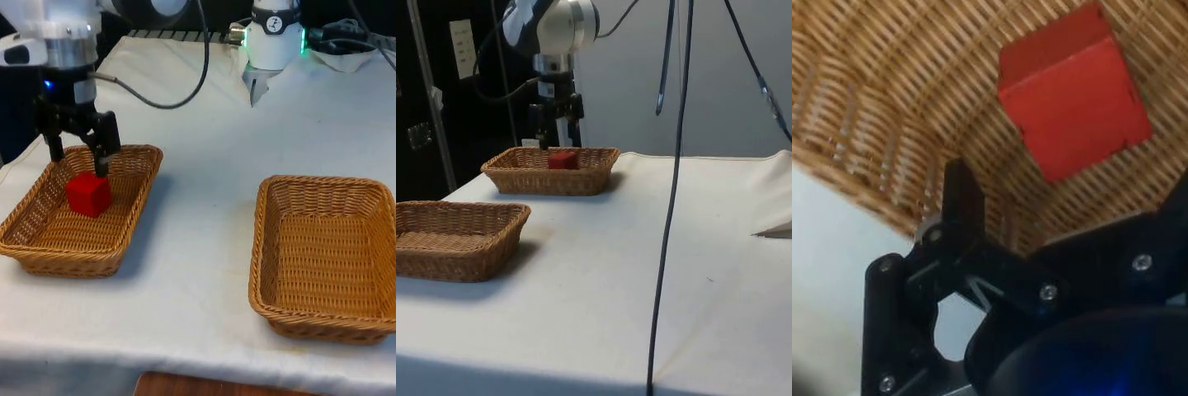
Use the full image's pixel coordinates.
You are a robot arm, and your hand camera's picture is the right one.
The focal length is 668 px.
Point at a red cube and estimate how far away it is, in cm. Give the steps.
Position in the image: (1073, 92)
Endpoints: (1011, 121), (1126, 67)
Size in pixels = √((1126 - 1011)² + (121 - 67)²) = 127 px
True size ≈ 5.0 cm
Distance = focal length × true size / size in pixels = 668 × 5.0 / 127 = 26.3 cm
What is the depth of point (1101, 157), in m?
0.282
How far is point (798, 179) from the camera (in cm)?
37.6
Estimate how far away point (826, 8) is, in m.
0.305
